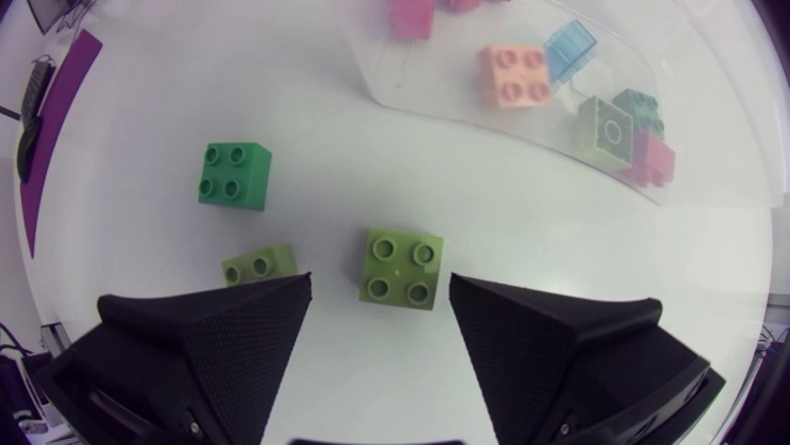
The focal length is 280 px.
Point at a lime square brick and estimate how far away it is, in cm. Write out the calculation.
Position in the image: (401, 267)
Opposite edges: (363, 263), (438, 274)
Apparent size = √((438 − 363)² + (274 − 263)²) = 76 px
True size ≈ 3.1 cm
Depth = focal length × true size / apparent size = 280 × 3.1 / 76 = 11.4 cm
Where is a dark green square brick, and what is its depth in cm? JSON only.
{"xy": [235, 176], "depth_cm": 12.0}
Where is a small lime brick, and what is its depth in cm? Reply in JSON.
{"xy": [258, 265], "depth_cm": 11.6}
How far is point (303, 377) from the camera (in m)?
0.127
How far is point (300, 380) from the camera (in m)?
0.127
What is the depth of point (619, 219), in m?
0.129
